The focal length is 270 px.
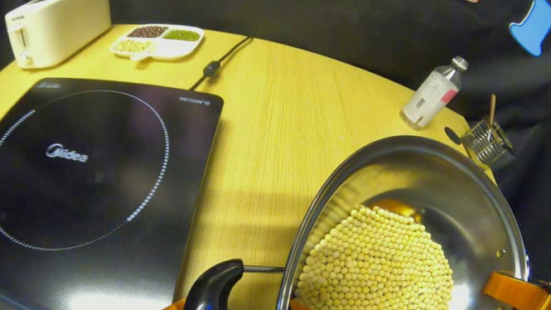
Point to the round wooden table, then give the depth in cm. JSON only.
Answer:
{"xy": [280, 108], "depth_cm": 37.8}

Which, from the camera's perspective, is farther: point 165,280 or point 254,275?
point 254,275

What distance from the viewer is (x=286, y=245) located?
0.242 m

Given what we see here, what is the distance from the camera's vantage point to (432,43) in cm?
46.6

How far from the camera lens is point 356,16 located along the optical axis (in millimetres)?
457

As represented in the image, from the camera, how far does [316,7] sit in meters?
0.452

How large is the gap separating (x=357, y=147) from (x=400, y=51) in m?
0.335

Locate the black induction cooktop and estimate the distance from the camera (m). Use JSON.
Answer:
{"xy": [73, 199], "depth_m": 0.164}

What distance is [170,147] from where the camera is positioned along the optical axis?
227mm

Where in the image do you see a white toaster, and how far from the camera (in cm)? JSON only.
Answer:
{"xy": [60, 25], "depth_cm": 27.7}

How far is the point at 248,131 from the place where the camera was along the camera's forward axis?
33.0 cm

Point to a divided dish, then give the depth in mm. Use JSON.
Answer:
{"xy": [159, 41], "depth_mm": 406}

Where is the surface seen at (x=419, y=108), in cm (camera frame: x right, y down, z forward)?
(26.8, -10.6, 43.5)

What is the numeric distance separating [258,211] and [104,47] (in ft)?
1.450

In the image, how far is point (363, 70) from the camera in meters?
0.563

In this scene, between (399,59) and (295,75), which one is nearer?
(295,75)

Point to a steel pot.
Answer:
[471, 223]

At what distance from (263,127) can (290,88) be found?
120 mm

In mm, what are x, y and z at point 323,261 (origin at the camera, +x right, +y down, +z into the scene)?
(38, 88, 181)

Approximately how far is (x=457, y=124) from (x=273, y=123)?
53.7 centimetres

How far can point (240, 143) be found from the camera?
0.313 meters

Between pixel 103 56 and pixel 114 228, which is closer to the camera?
pixel 114 228
